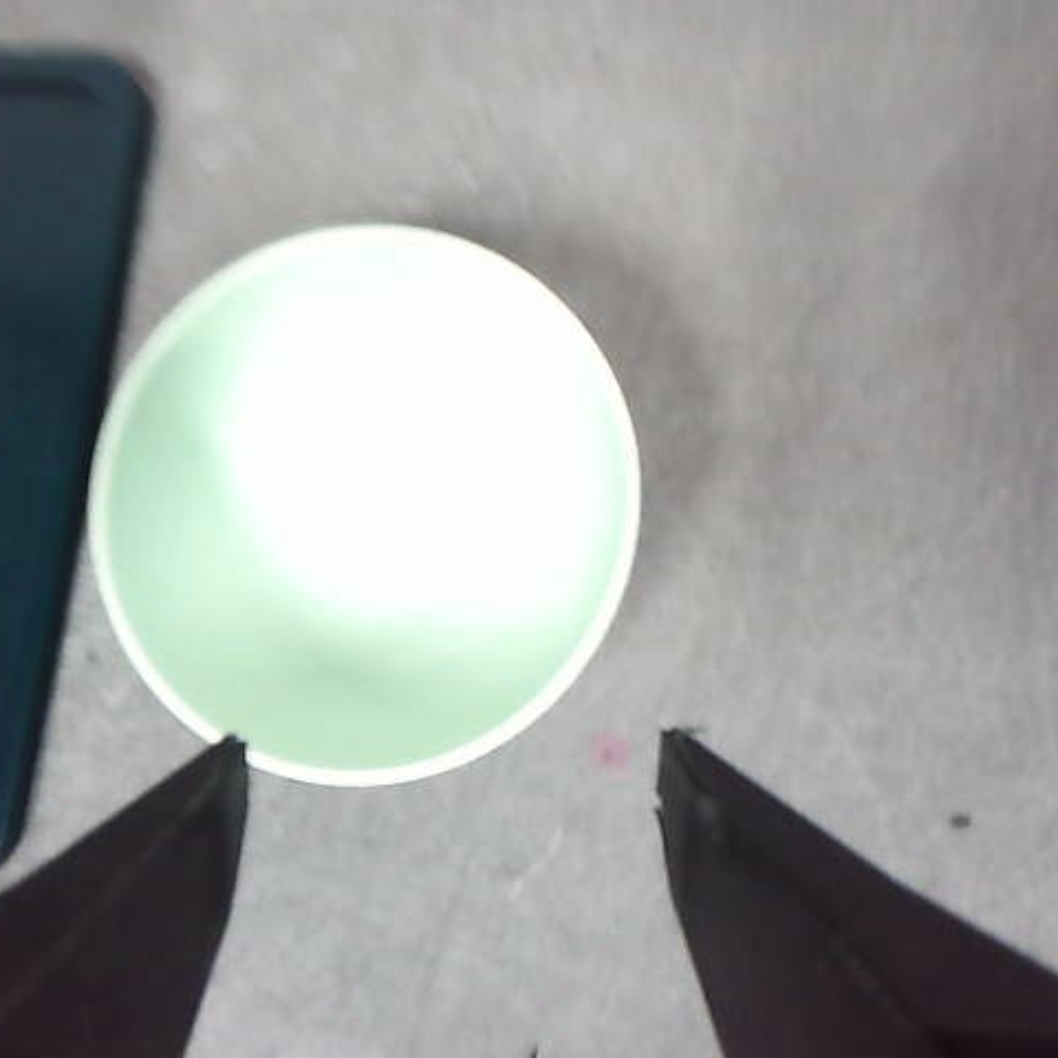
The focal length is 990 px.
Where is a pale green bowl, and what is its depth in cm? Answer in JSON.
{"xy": [369, 468], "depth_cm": 29.8}
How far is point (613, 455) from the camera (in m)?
0.232
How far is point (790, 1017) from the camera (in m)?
0.087
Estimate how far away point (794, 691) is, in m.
0.268
